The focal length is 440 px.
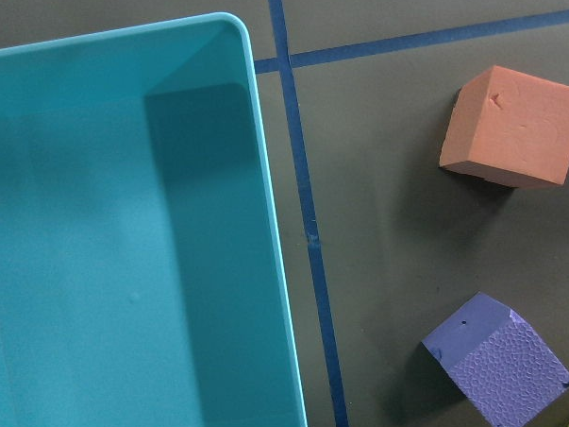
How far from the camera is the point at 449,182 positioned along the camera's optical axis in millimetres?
333

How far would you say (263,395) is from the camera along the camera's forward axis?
0.344 metres

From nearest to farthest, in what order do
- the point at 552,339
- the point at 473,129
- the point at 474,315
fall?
the point at 473,129, the point at 474,315, the point at 552,339

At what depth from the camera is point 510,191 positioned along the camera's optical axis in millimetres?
333

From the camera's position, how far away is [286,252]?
0.338 metres

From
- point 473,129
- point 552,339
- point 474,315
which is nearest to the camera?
point 473,129

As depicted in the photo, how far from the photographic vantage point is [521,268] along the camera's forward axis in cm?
33.6

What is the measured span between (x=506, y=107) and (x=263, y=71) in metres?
0.169

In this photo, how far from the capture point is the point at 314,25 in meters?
0.328

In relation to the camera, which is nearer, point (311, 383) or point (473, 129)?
point (473, 129)

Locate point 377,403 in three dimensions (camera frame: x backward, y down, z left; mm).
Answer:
(-343, 149, -73)

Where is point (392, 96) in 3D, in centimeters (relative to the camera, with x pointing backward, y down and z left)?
(-33.0, -8.8, -8.1)

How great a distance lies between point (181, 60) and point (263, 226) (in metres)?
0.131

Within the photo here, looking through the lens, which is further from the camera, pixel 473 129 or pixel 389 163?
pixel 389 163

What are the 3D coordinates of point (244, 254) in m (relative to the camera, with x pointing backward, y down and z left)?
(-0.338, 0.032, 0.031)

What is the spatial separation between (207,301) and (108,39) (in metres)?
0.197

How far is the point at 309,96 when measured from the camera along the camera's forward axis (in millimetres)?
331

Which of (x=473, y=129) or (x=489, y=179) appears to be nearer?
(x=473, y=129)

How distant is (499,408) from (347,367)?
10.8 centimetres

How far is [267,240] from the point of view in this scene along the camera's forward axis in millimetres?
338

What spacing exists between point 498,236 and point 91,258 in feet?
1.029

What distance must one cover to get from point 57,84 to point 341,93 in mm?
196

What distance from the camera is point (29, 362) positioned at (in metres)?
0.345
